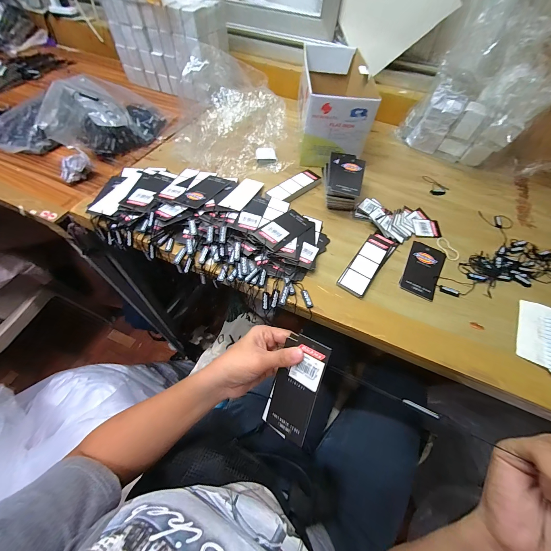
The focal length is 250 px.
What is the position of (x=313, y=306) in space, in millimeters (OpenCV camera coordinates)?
(54, 43, 350)

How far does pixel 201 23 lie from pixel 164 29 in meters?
0.106

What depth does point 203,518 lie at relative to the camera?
0.668 ft

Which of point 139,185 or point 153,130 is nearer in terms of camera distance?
point 139,185

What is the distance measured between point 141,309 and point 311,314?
22.98 inches

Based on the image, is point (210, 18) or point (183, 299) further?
point (183, 299)

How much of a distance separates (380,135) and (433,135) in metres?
0.121

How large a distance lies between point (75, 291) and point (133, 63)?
88.6 centimetres

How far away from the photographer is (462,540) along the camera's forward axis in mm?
187

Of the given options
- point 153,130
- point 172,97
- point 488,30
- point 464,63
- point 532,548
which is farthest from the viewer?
point 172,97

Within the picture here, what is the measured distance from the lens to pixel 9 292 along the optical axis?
2.515 feet

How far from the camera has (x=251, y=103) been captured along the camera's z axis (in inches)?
18.68

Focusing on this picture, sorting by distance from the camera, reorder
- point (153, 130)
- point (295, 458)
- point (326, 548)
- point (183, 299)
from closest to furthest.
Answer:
point (326, 548), point (295, 458), point (153, 130), point (183, 299)

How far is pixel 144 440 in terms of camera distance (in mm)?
270

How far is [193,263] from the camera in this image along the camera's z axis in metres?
0.380

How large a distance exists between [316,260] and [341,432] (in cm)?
32.2

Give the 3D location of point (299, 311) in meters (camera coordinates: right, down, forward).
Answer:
(0.034, 0.053, 0.361)

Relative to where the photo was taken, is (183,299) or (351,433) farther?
(183,299)

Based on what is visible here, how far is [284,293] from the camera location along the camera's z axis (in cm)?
34.9

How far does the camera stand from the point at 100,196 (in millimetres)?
411

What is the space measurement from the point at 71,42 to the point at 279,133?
1.023 metres

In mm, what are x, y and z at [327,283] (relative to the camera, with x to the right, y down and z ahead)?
(78, 12, 370)

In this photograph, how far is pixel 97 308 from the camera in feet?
3.706
